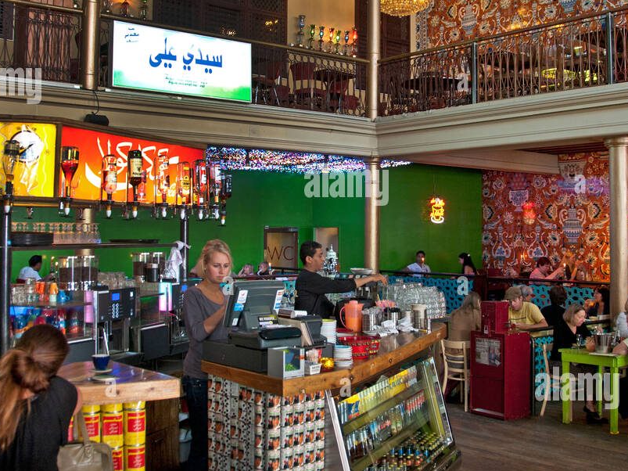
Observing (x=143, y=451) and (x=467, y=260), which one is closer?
(x=143, y=451)

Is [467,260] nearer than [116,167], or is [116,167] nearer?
[116,167]

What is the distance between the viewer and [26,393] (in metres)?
2.44

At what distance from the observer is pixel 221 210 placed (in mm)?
8174

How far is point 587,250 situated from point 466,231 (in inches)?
117

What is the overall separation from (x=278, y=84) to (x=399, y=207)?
15.1 feet

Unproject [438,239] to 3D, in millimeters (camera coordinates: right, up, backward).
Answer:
(2892, -97, -15775)

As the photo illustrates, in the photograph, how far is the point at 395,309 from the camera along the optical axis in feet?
17.8

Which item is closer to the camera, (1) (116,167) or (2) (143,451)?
(2) (143,451)

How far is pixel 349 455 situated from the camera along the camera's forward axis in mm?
3953

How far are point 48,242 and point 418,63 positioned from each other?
8255 mm

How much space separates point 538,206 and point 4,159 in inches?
484

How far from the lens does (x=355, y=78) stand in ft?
39.4

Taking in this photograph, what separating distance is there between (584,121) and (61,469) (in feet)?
27.3

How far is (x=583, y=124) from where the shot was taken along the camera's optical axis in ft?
30.2

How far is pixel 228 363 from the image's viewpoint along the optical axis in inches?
151

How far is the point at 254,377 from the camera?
11.8 ft

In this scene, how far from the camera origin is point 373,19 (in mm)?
12168

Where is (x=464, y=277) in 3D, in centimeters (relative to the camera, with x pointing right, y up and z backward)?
(281, -78, -1262)

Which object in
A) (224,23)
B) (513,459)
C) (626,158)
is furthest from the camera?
(224,23)

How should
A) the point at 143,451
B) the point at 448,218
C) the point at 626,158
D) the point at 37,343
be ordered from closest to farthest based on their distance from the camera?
the point at 37,343 < the point at 143,451 < the point at 626,158 < the point at 448,218

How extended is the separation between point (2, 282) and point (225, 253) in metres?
1.55

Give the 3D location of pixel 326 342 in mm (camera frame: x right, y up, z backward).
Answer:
(80, -656, -4230)
